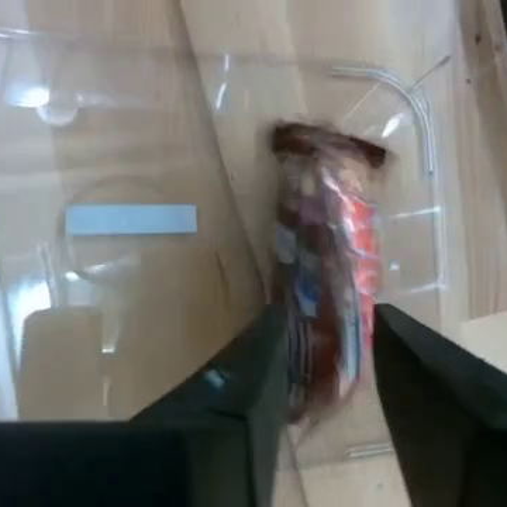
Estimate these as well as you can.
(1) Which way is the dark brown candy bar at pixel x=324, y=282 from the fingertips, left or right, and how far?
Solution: Left 0.2 centimetres
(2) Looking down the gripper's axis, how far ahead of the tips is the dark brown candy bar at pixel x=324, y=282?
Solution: Approx. 2.8 centimetres
